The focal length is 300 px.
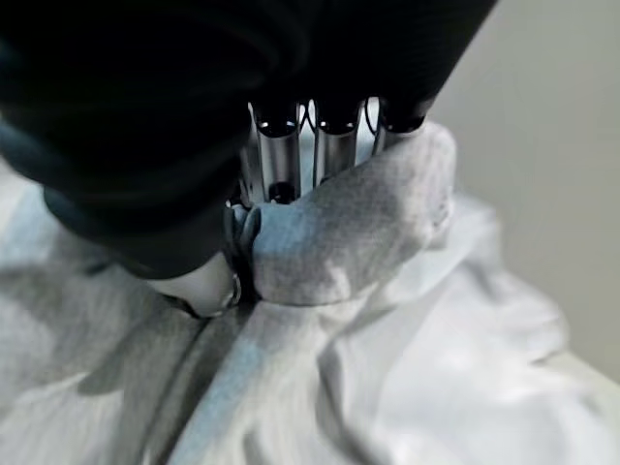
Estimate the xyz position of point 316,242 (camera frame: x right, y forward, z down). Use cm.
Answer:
(0.6, 9.1, -0.1)

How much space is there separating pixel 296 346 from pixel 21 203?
12.9 cm

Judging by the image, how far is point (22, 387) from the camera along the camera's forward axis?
0.105m

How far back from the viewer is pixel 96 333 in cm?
11.1

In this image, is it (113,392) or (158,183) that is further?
(113,392)

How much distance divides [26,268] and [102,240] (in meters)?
0.071

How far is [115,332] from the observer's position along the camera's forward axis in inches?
4.44

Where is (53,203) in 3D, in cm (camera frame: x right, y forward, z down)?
(-5.0, 6.3, -0.9)

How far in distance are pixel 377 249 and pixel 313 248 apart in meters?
0.019

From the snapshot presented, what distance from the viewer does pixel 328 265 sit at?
0.297 feet

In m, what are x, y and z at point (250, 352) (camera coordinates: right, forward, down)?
(-0.015, 0.103, 0.035)

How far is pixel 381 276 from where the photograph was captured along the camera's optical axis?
9.8 cm

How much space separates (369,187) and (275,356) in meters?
0.063

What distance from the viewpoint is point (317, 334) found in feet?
0.358

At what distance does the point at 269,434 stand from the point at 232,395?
0.020 metres

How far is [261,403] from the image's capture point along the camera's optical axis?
103 millimetres

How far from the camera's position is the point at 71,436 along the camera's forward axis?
103mm

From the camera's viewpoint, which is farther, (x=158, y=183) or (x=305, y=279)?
(x=305, y=279)

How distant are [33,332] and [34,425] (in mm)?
31

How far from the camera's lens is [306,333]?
0.104 metres

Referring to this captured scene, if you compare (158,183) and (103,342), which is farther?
(103,342)
